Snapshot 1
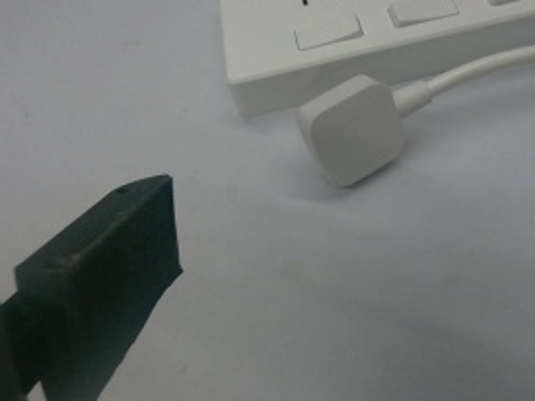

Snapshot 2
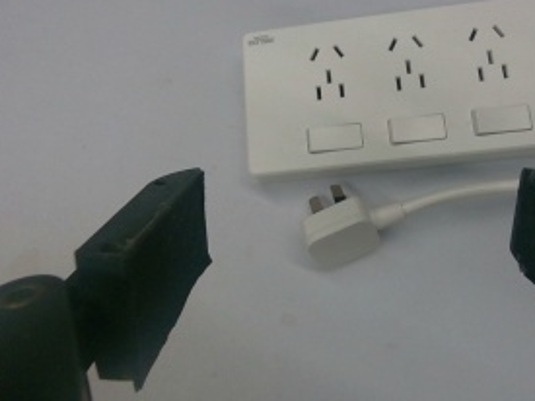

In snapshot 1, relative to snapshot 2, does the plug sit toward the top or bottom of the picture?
Top
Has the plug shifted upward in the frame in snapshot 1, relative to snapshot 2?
Yes
